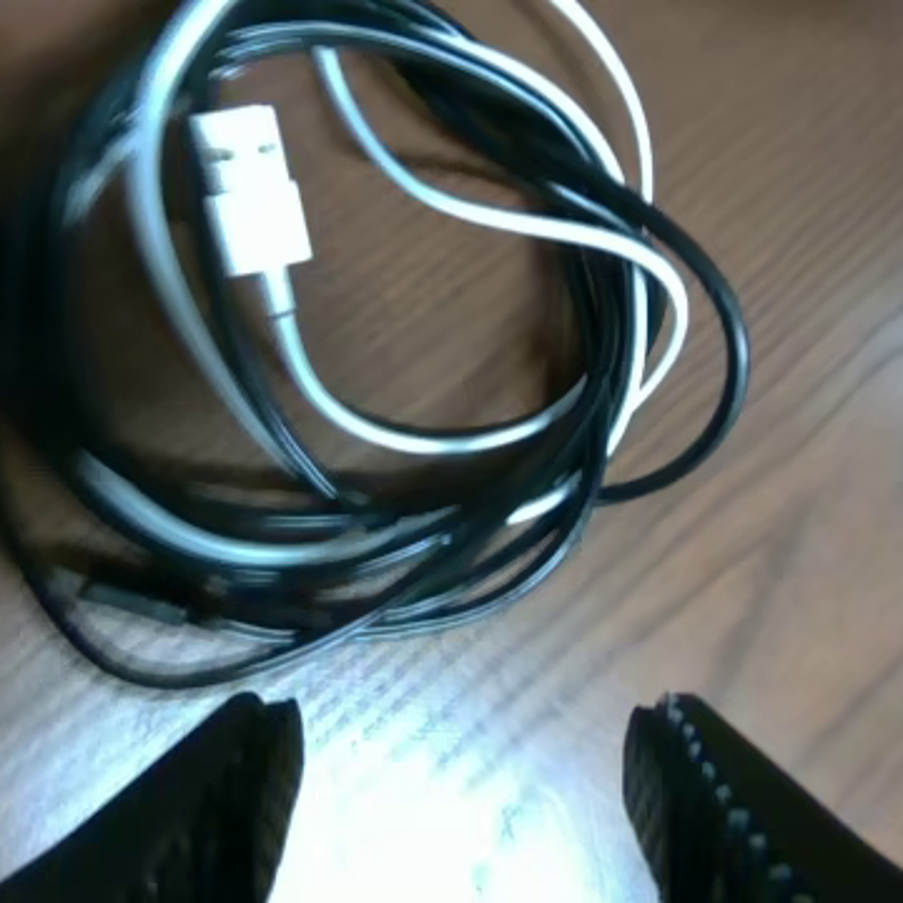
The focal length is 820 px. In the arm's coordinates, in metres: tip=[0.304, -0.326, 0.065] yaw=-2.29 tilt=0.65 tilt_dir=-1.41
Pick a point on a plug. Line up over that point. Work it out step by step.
Plug: at (252, 204)
Going straight down, the gripper lands at: (297, 631)
Offset right in the image ≈ -0.014 m
Offset up in the image ≈ 0.081 m
Image right, in the arm's axes = (cos(yaw), sin(yaw)) = (cos(-2.29), sin(-2.29)) = (-0.659, -0.752)
Image up, in the arm's axes = (-sin(yaw), cos(yaw)) = (0.752, -0.659)
Move = offset right · image right + offset up · image up = -0.014 · (-0.659, -0.752) + 0.081 · (0.752, -0.659) = (0.070, -0.043) m
Target = tip + move = (0.304, -0.326) + (0.070, -0.043) = (0.374, -0.369) m
Length of the move = √(0.070² + (-0.043)²) = 0.082 m
Lined up to begin with (within 0.02 m)? 0.082 ≥ 0.02, so no
